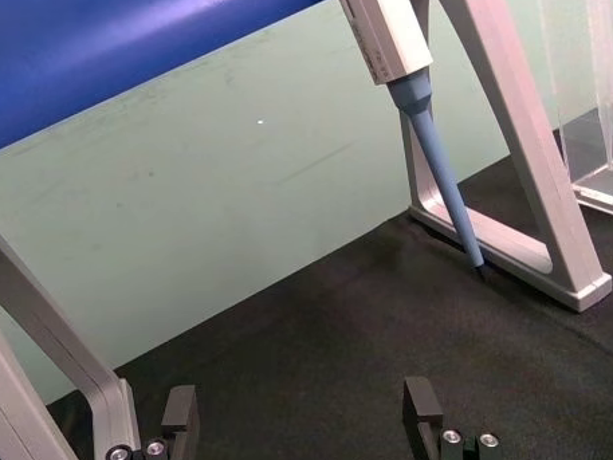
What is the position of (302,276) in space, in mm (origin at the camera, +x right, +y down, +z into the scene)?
(-4, 37, 426)

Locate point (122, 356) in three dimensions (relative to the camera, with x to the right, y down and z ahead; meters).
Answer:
(-0.255, 0.174, 0.731)

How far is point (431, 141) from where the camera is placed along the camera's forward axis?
0.247 m

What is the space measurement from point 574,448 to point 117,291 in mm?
588

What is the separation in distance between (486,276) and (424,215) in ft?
0.310

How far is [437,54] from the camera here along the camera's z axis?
0.743 m

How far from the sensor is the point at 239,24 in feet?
0.769

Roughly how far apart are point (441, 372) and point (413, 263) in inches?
4.12

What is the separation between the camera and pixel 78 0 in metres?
0.209

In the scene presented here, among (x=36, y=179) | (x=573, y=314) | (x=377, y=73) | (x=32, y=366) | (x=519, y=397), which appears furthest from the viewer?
(x=32, y=366)

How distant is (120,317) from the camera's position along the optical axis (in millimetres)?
714

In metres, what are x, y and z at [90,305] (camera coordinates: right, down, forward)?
(-0.285, 0.099, 0.690)

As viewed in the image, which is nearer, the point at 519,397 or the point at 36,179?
the point at 519,397

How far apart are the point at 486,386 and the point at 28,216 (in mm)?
550

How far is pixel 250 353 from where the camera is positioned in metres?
0.371

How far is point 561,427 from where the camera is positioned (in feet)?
0.826

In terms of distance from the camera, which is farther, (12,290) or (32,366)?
(32,366)

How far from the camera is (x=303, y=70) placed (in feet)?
2.246

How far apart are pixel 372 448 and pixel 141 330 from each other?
1.726 ft

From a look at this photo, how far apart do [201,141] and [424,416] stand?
55.7 cm

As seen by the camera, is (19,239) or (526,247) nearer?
(526,247)

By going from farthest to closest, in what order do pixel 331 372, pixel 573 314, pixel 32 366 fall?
pixel 32 366
pixel 331 372
pixel 573 314

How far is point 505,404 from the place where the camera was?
0.270 m
